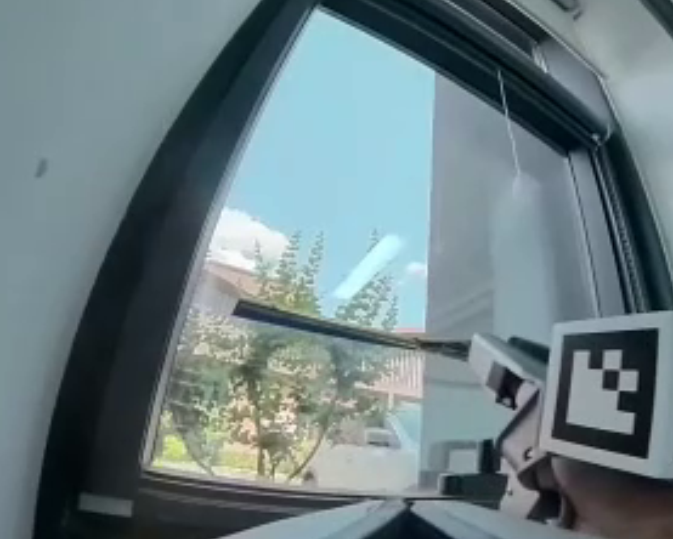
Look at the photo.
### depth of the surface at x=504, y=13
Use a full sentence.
Looking through the camera, the surface at x=504, y=13 is about 1050 millimeters away.

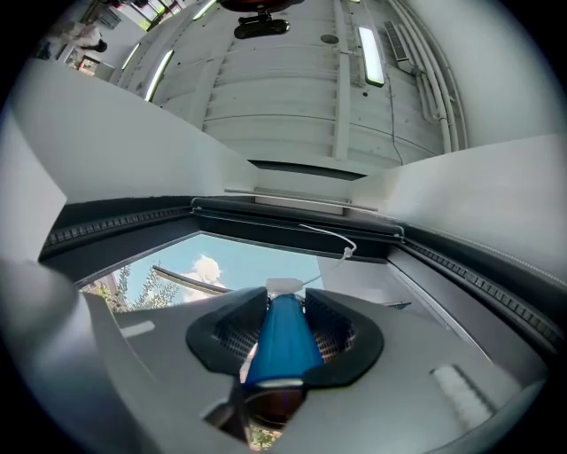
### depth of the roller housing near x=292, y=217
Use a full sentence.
Looking through the camera, the roller housing near x=292, y=217 is about 348 millimeters away.

